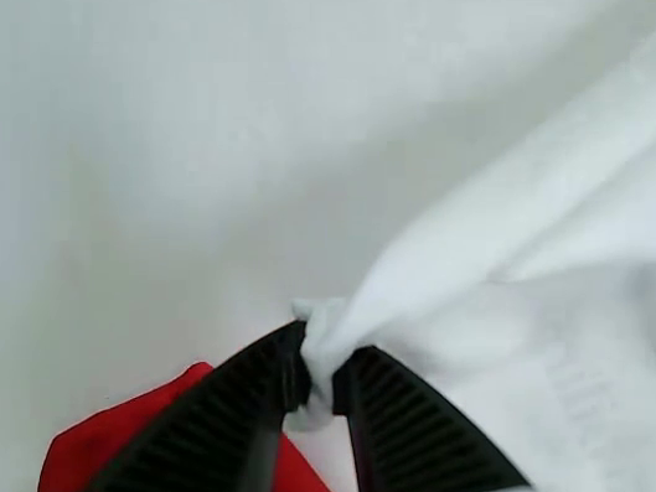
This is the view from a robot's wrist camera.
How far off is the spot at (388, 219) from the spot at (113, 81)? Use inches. 4.7 inches
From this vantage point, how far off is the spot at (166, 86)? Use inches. 8.5 inches
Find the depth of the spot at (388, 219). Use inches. 7.9 inches
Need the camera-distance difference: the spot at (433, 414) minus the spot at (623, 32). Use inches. -3.0 inches
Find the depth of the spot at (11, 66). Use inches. 9.2 inches
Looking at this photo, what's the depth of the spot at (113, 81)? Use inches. 8.7 inches
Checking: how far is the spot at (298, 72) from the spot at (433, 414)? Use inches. 5.5 inches
